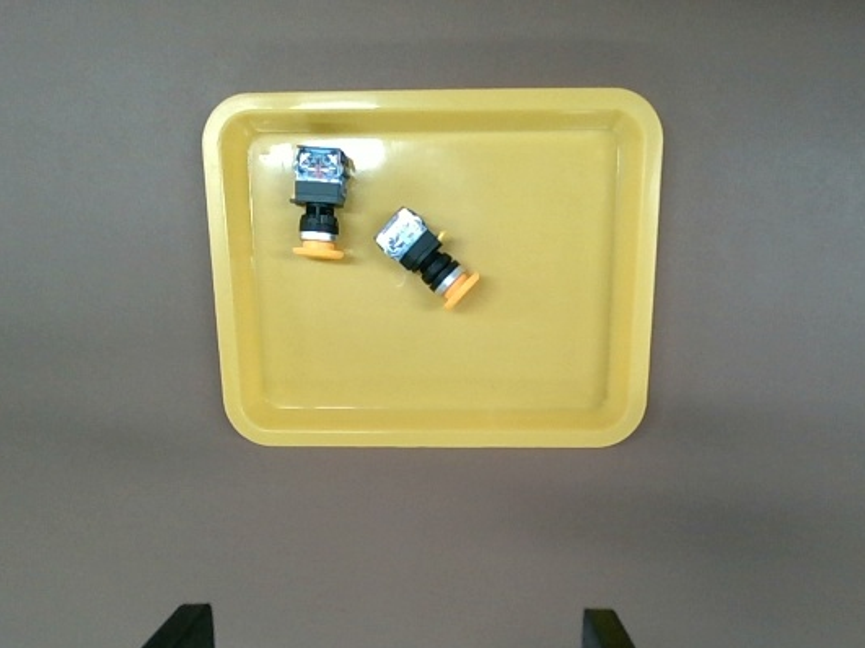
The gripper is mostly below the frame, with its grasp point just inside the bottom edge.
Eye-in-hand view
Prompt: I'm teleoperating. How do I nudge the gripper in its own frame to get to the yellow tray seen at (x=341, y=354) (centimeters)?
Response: left: 7.1 centimeters, then up: 5.0 centimeters, then forward: 36.4 centimeters

